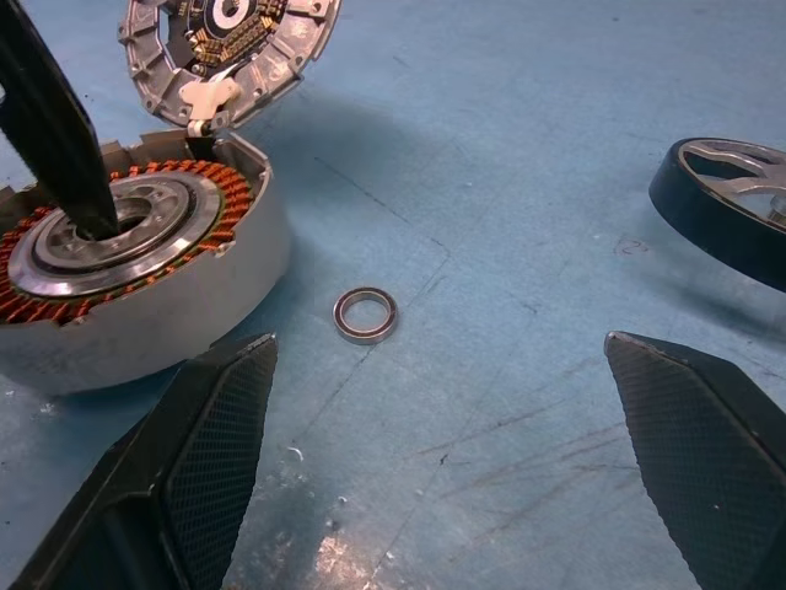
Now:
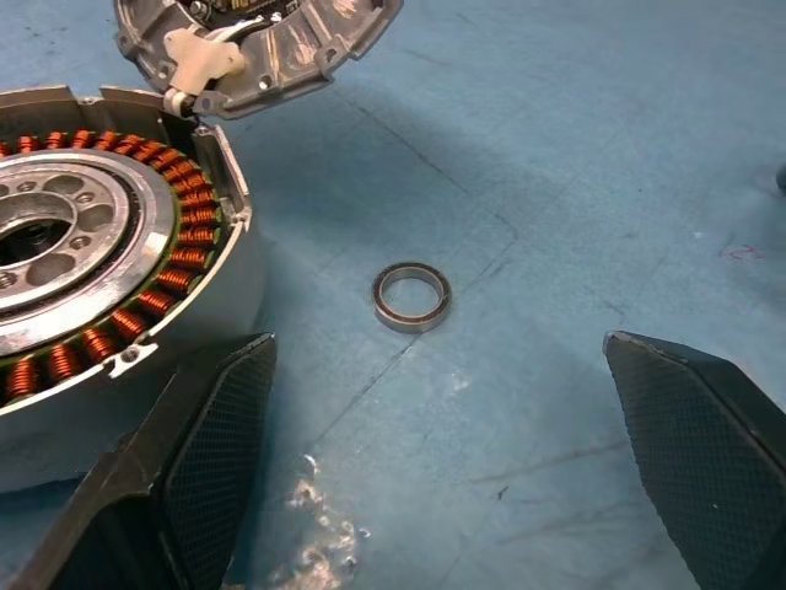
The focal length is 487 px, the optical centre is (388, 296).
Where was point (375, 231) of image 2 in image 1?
[333, 264]
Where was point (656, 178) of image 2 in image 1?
[563, 192]
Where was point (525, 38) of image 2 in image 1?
[452, 74]
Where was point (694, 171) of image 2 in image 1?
[595, 182]
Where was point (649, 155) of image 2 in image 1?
[558, 172]
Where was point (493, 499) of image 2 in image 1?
[437, 464]
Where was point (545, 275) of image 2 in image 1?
[473, 285]
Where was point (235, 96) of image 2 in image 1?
moved
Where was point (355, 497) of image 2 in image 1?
[333, 475]
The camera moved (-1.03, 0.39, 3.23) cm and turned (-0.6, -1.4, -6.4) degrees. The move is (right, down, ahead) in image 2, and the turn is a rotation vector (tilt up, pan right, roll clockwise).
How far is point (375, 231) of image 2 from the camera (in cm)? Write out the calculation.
In image 1: (333, 264)
Lens distortion: small
Corrected for the turn = (333, 264) rotated by (0.6, 1.4, 6.4) degrees = (349, 254)
Shift in x = 349 − 375 = -26 px
Pixels from centre = 349 − 388 = -39 px
Depth = (focal length × move right − pixels from centre × move ahead) / shift = (487 × (-1.03) − (-39) × 3.23) / (-26) = (-501.61 − (-125.97)) / (-26) = -375.64 / (-26) = 14.4 cm
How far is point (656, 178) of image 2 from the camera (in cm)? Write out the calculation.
In image 1: (563, 192)
Lens distortion: small
Corrected for the turn = (563, 192) rotated by (0.6, 1.4, 6.4) degrees = (588, 207)
Shift in x = 588 − 656 = -68 px
Pixels from centre = 588 − 388 = 200 px
Depth = (focal length × move right − pixels from centre × move ahead) / shift = (487 × (-1.03) − 200 × 3.23) / (-68) = (-501.61 − 646) / (-68) = -1147.61 / (-68) = 16.9 cm
